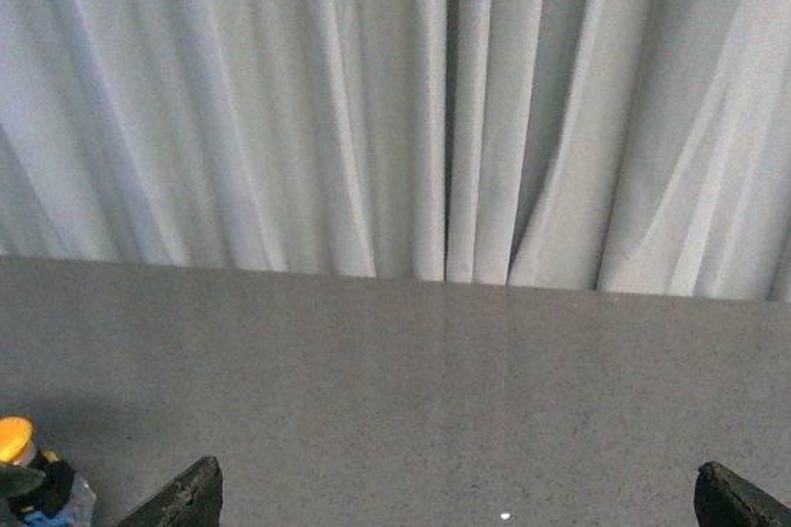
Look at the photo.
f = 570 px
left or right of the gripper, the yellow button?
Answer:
left
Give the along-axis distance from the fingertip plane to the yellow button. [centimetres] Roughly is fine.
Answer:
17 cm
